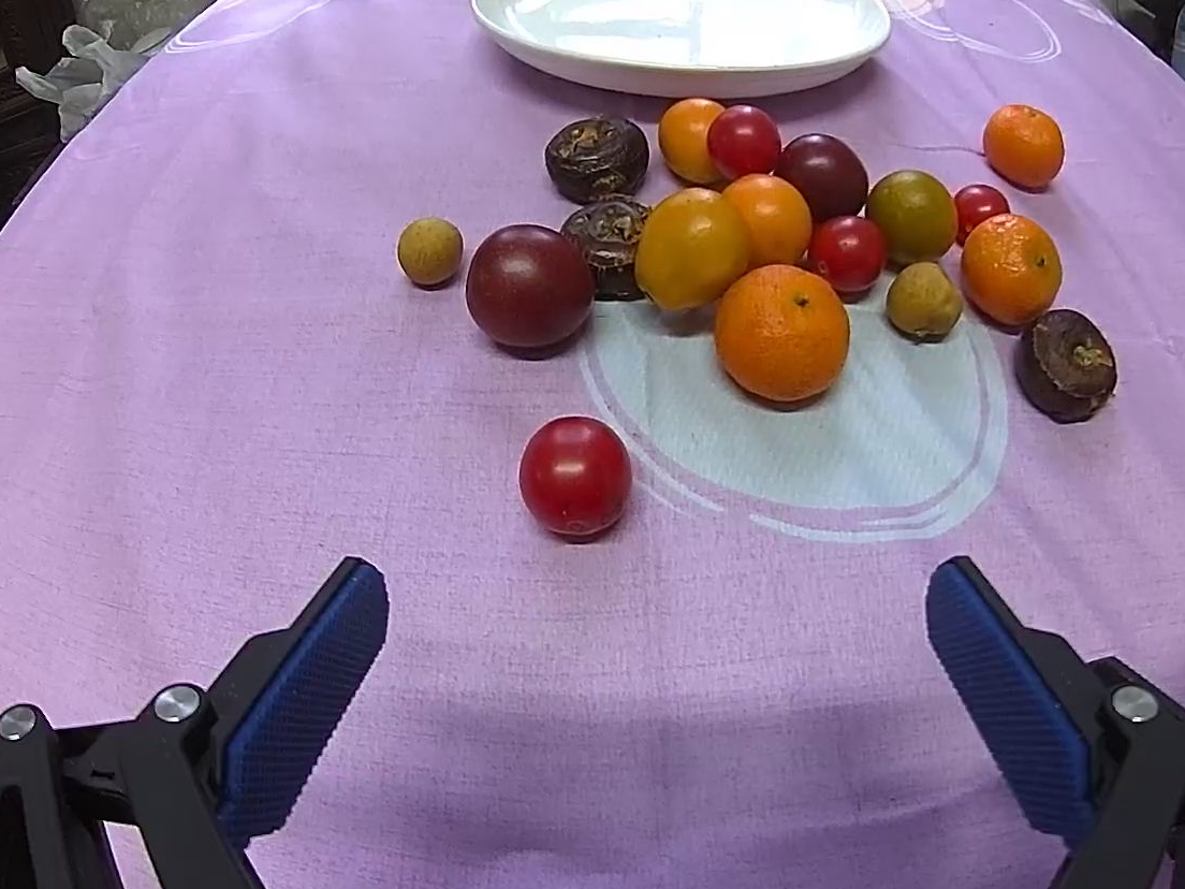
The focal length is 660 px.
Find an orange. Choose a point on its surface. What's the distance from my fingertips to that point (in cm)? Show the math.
Where the fingertips would meet: at (654, 554), depth ≈ 13.1 cm
Orange: at (780, 331), depth ≈ 19.3 cm
Forward = object depth − fingertip depth = 19.3 − 13.1 = 6.2 cm
Right of the fingertips ≈ 3.7 cm
Down from the fingertips ≈ -5.0 cm
Total distance = √(forward² + right² + down²) = √(6.2² + 3.7² + (-5.0)²) = 8.8 cm
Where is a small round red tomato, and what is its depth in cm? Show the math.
Location: (578, 477)
Opposite edges: (575, 417), (575, 537)
Apparent size = 537 − 417 = 120 px
Physical size ≈ 3.2 cm
Distance from the camera = focal length × physical size / apparent size = 660 × 3.2 / 120 = 17.6 cm
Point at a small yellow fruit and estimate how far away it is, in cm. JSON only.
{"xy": [428, 248], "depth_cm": 22.5}
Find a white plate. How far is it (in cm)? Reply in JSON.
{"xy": [643, 16], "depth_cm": 37.9}
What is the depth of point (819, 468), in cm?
19.7
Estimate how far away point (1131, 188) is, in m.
0.305
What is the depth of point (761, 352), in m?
0.195
